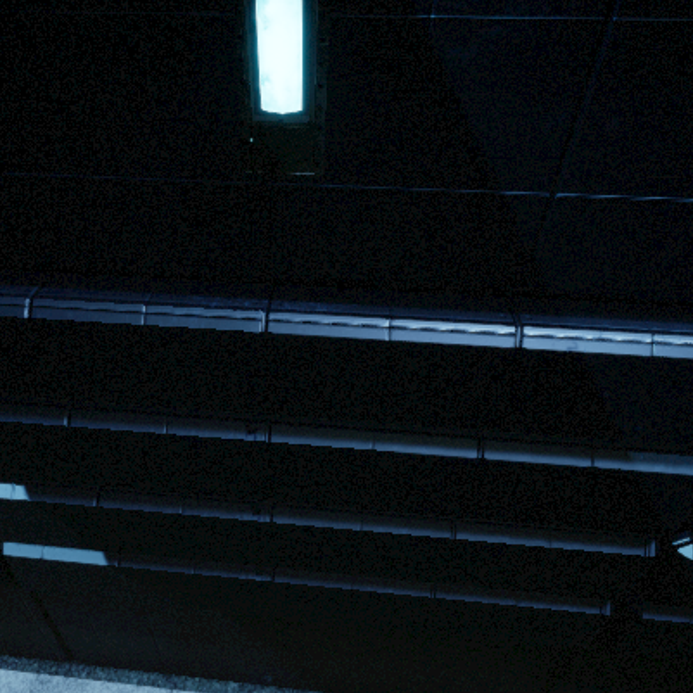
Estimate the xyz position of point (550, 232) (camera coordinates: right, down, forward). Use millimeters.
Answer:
(1075, -589, 3216)

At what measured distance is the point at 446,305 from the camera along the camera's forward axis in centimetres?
357

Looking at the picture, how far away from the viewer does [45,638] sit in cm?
636

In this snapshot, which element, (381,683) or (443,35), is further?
(381,683)

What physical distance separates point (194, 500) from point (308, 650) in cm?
301

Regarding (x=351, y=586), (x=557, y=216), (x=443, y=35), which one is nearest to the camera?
(x=443, y=35)

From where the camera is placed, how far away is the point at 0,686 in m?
6.47

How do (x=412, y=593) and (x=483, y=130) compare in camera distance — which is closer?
(x=483, y=130)

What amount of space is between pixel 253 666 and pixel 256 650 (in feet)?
1.48

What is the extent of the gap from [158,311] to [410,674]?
5531 mm

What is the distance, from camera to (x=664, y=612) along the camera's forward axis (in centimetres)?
506

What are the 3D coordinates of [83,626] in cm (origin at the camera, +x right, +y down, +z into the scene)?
(-321, 343, 612)

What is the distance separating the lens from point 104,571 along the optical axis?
499cm

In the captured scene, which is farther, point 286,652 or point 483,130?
point 286,652

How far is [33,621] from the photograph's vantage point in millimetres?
6106

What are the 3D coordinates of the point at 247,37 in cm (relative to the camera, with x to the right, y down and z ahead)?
(-45, -135, 256)

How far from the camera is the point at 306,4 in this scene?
8.28 feet

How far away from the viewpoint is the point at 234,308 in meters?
3.39

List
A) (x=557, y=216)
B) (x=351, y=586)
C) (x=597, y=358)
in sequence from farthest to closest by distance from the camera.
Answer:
(x=351, y=586) → (x=597, y=358) → (x=557, y=216)

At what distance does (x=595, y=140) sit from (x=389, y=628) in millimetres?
4576

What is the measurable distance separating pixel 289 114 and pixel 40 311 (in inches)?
75.9

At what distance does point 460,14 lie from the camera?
104 inches

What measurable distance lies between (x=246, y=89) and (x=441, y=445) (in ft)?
8.33
